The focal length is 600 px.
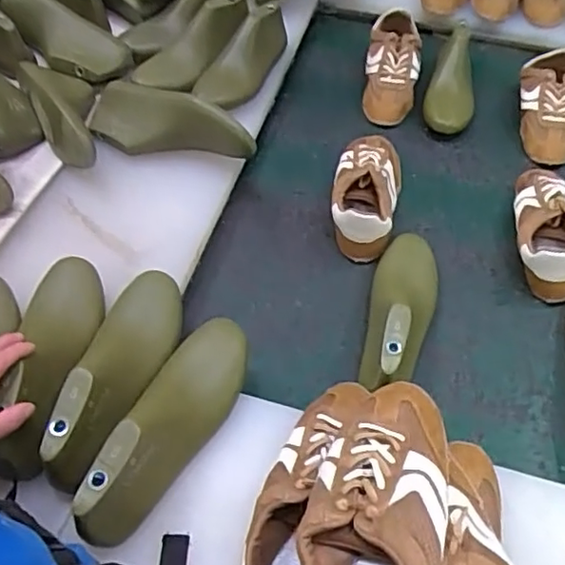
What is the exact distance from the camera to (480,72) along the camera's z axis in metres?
1.082

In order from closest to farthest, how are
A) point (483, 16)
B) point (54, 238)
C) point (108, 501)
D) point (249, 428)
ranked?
point (108, 501) → point (249, 428) → point (54, 238) → point (483, 16)

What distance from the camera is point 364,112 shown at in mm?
997

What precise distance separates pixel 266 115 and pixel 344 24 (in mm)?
320

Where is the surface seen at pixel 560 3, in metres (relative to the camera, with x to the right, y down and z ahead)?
(0.516, -0.518, 1.113)

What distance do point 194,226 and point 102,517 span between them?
0.380 m

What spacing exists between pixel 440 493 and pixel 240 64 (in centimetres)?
67.4

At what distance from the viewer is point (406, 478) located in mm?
484

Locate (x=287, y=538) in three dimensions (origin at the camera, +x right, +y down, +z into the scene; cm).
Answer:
(0.5, 23.1, 54.1)

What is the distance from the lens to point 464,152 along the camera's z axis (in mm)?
959

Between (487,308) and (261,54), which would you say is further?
(261,54)

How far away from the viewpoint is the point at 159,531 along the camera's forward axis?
1.879 ft

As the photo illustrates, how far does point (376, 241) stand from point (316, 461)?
0.338m

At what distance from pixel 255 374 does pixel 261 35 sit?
1.735ft

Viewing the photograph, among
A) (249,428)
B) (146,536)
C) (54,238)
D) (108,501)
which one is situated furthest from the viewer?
(54,238)

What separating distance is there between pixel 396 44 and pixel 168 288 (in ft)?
1.953

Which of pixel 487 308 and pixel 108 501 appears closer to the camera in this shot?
pixel 108 501

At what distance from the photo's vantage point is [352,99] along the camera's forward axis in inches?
40.46

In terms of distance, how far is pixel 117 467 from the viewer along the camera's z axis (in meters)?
0.509

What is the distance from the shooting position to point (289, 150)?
948 mm

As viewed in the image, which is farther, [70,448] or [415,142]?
[415,142]

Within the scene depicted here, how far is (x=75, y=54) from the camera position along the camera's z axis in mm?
895

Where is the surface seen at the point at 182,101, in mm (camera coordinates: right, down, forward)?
(-134, -242, 802)
